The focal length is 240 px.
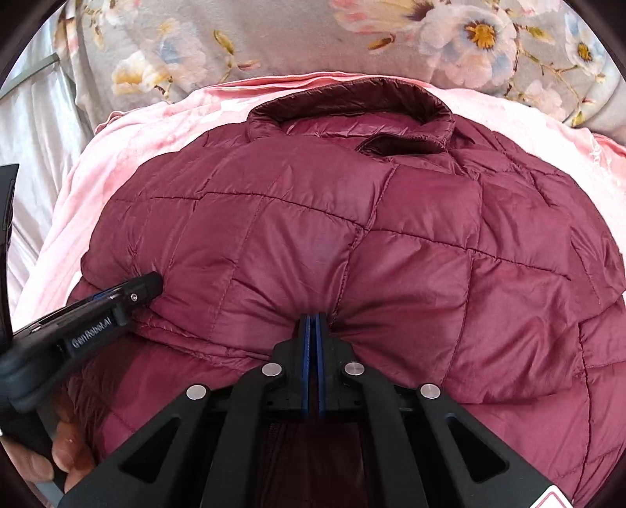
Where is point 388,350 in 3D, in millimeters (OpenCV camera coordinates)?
(31, 37, 93)

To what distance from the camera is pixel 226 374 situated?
9.8 centimetres

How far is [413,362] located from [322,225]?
7.7 cm

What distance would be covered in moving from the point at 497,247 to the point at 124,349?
22.7 centimetres

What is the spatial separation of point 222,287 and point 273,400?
0.07 m

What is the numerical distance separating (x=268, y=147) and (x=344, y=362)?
0.15 meters

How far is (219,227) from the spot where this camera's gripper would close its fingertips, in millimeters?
80

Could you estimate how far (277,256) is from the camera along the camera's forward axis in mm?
117

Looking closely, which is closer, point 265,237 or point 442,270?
point 442,270

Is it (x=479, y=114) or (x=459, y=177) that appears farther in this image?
(x=479, y=114)

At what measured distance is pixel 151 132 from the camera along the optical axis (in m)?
0.33

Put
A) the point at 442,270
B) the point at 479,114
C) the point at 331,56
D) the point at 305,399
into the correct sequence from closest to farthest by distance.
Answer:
the point at 305,399 < the point at 442,270 < the point at 479,114 < the point at 331,56

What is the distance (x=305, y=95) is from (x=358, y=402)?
0.31m

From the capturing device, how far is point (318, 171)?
0.14m

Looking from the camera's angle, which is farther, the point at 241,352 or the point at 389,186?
the point at 389,186

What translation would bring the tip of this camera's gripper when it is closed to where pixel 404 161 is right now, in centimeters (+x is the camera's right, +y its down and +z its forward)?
(7.2, -11.9, 4.7)

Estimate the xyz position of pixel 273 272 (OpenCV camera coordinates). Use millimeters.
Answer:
(-20, 5, 116)

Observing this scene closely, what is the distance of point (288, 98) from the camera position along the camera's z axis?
24.7 centimetres

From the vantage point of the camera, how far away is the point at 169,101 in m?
0.41

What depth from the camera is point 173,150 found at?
331 millimetres

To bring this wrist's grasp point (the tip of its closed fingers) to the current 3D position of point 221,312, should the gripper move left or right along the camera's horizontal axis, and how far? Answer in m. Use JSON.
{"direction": "left", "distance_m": 0.048}

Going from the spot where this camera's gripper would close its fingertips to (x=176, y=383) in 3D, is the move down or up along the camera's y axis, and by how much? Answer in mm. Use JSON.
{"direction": "down", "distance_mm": 23}

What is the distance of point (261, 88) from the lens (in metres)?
0.38

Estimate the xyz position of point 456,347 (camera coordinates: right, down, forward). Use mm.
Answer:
(60, 36, 86)

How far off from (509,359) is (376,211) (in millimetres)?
100

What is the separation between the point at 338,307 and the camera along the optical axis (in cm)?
11.1

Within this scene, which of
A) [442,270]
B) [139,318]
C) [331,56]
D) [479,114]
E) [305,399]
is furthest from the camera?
[331,56]
